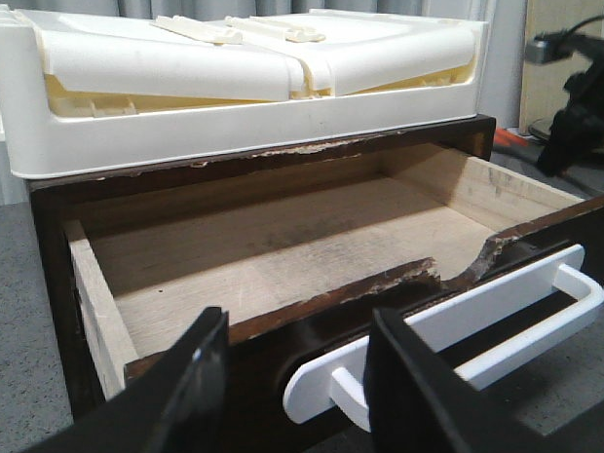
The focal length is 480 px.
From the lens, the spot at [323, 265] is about 33.6 centimetres away.
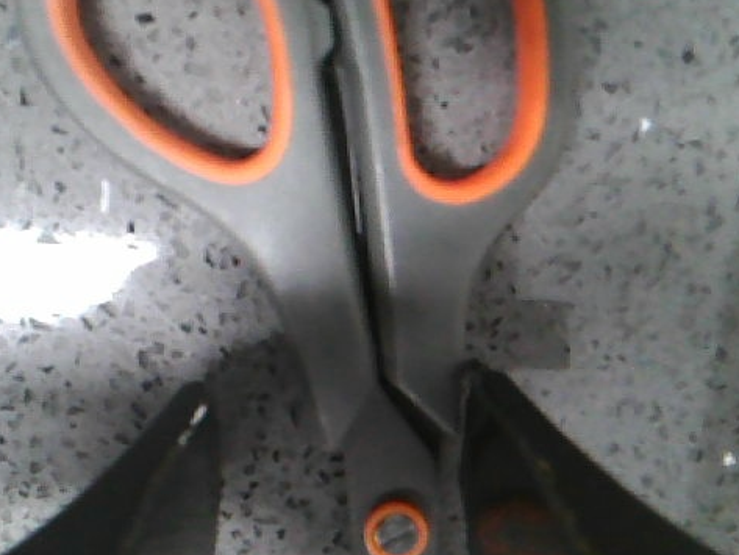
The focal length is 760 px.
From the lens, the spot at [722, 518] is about 15.3 centimetres away.
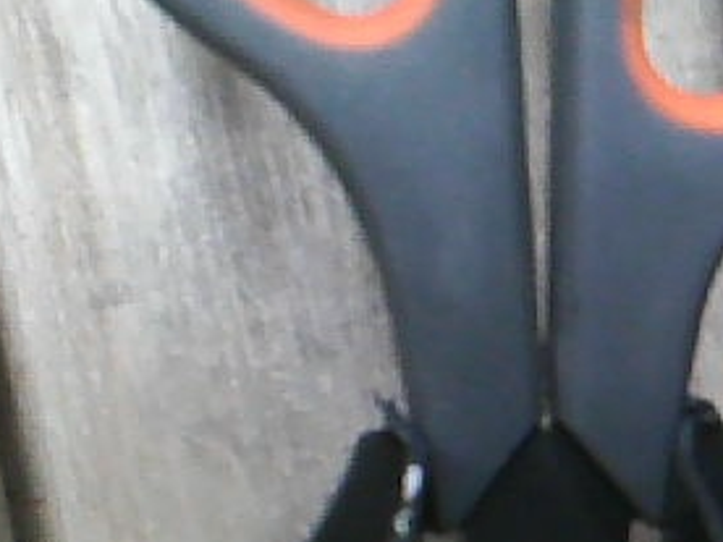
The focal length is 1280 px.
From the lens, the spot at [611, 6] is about 11.1 centimetres away.
